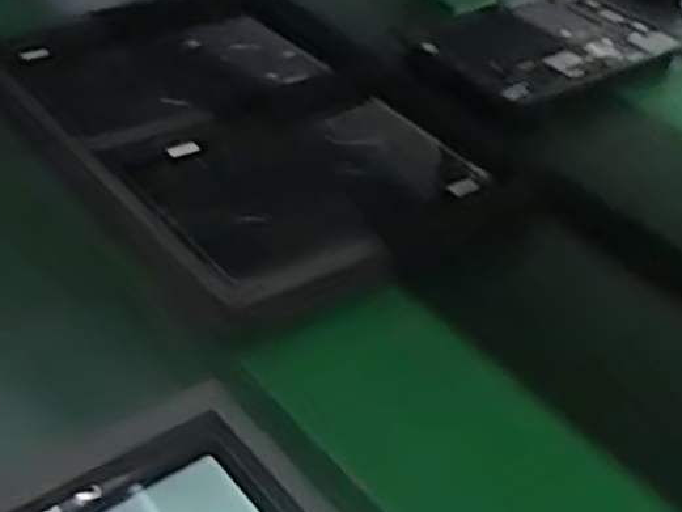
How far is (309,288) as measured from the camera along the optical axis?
701 mm

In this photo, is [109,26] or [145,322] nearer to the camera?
[145,322]

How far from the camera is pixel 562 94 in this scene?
0.93 m

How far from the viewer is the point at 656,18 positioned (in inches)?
42.49

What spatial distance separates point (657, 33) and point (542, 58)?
16.6cm

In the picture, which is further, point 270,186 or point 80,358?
point 270,186

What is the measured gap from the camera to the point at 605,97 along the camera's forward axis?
92.6 centimetres

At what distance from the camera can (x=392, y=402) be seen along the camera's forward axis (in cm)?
61.0

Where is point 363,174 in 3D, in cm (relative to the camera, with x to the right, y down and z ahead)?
(1.8, -6.4, 80.6)

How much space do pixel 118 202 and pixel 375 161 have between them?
0.21 meters

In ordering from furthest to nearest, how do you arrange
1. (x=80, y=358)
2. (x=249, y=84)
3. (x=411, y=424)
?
(x=249, y=84) → (x=80, y=358) → (x=411, y=424)

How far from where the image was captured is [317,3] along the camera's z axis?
1.40 meters

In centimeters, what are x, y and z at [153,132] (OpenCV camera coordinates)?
(-14.1, -9.3, 77.1)

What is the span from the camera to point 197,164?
795 millimetres

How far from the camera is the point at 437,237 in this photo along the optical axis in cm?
76.4

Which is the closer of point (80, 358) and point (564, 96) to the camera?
point (80, 358)

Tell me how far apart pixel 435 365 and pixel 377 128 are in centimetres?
29.2

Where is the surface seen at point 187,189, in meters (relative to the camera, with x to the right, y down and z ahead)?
(-0.119, -0.052, 0.797)

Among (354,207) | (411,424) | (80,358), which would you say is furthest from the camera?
(354,207)

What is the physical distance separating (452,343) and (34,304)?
0.29 meters

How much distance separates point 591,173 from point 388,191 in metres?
0.22

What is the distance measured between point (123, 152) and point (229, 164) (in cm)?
8.5

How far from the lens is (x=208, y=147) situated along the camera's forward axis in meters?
0.80
